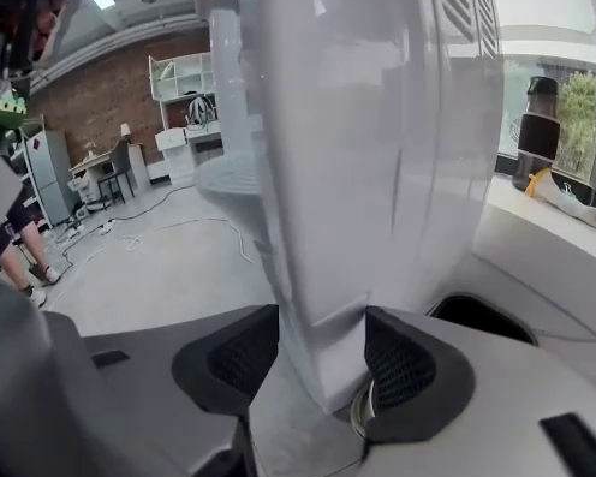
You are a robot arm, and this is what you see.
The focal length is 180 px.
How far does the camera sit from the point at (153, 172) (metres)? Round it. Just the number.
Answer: 2.7
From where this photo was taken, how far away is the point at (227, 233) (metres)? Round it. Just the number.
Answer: 1.0
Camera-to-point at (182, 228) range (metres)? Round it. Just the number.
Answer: 1.1
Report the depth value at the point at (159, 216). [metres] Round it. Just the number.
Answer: 1.4
